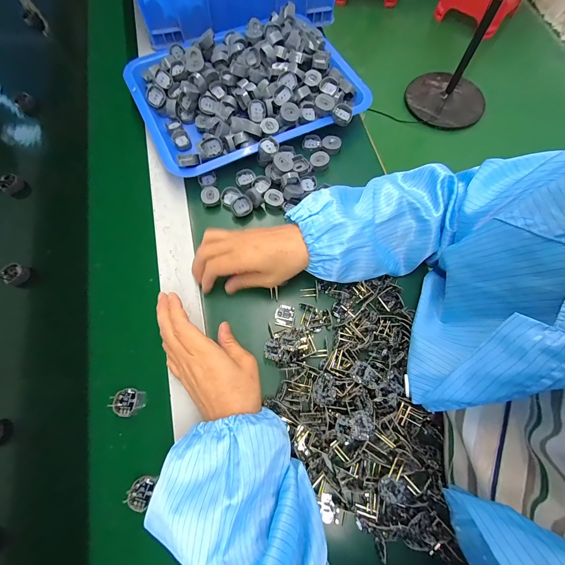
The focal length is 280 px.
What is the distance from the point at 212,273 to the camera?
319mm

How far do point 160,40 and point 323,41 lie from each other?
0.935 feet

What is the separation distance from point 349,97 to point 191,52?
0.833 ft

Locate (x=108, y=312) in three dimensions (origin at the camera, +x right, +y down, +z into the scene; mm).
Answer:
(-229, 39, 373)

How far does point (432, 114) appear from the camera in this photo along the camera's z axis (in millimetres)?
1374

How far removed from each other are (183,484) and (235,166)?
0.381m

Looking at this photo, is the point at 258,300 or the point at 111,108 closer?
the point at 258,300

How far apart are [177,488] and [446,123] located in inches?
67.09

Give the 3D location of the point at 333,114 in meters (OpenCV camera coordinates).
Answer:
(0.074, -0.244, 0.414)

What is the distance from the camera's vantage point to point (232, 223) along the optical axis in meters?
0.405

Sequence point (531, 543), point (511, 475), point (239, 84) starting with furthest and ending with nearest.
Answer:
1. point (239, 84)
2. point (511, 475)
3. point (531, 543)

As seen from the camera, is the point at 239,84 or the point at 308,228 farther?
the point at 239,84

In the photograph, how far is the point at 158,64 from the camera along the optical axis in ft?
1.445

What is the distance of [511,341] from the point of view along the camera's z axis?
197 millimetres

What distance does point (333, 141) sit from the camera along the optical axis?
16.80 inches

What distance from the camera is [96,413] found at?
0.314 meters

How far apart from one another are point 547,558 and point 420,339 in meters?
0.165

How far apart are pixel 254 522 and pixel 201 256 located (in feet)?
0.826

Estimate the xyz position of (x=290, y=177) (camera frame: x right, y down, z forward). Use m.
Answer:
(0.011, -0.141, 0.382)

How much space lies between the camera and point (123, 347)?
35.9cm

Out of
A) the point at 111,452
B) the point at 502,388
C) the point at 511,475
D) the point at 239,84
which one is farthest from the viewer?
the point at 239,84

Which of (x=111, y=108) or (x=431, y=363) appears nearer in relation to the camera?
(x=431, y=363)

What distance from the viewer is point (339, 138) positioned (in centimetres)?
43.1
